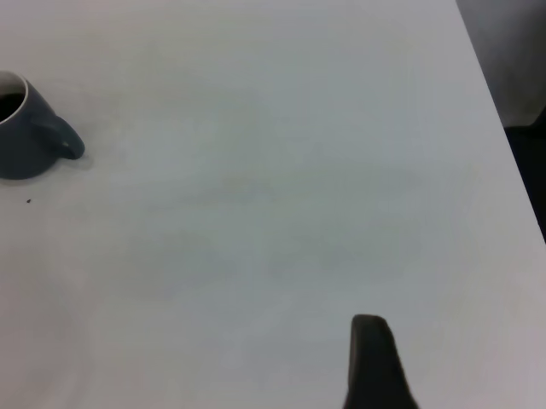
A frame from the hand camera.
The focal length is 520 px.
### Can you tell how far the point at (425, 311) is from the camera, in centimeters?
~48.1 cm

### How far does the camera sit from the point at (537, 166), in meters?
~1.015 m

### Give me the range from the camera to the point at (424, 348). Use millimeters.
~464 mm

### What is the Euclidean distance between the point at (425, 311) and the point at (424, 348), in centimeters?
~3.4 cm

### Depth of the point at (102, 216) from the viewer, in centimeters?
~53.6 cm

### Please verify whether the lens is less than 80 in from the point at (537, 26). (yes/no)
Yes

